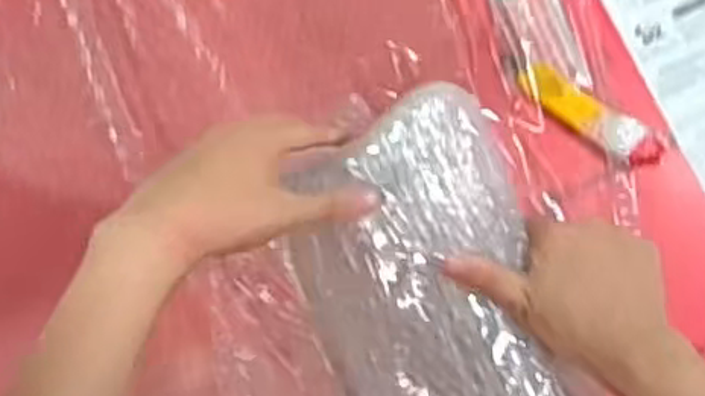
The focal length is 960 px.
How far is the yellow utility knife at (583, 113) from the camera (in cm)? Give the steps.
Edge pixels: (524, 70), (657, 162)
Real size across the view ≈ 14.7 cm
Size in the image = √((657 - 524)² + (162 - 70)²) = 162 px
Depth = focal length × real size / size in the image = 960 × 14.7 / 162 = 87.1 cm
